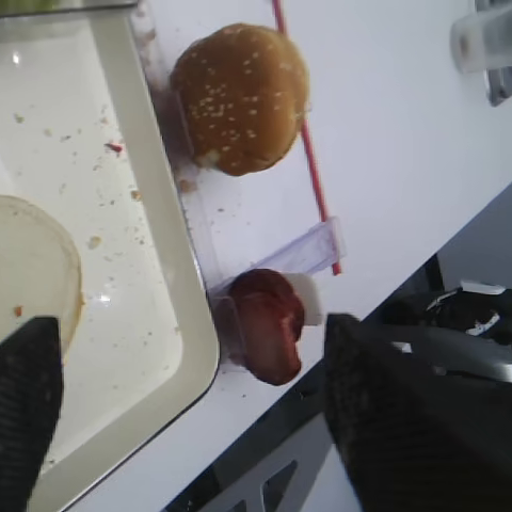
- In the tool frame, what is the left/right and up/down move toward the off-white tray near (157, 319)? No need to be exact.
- 2 cm left, 10 cm down
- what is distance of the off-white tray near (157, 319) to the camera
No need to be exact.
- 33 cm
